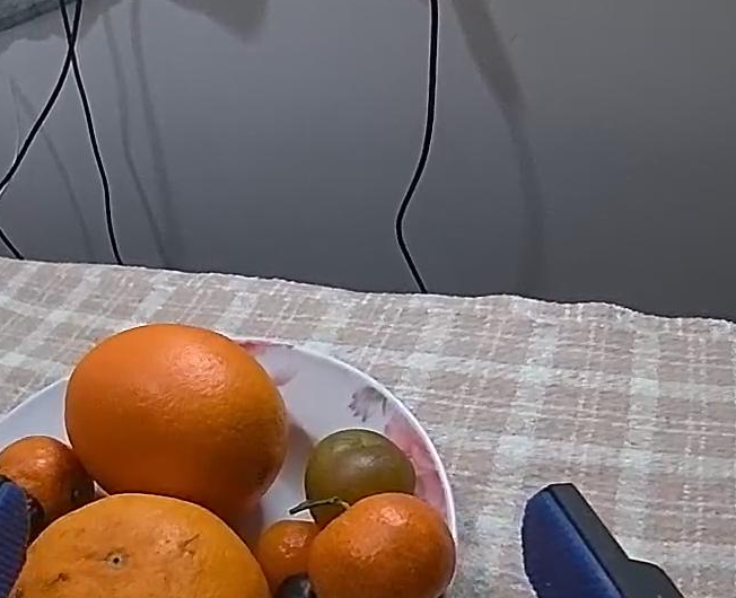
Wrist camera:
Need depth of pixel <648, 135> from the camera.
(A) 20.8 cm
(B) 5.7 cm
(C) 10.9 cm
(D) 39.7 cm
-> D
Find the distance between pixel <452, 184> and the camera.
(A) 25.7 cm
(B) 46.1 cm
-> B
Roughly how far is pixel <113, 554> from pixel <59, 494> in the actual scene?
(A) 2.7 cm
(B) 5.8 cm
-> B
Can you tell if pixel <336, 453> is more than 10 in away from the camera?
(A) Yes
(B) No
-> B
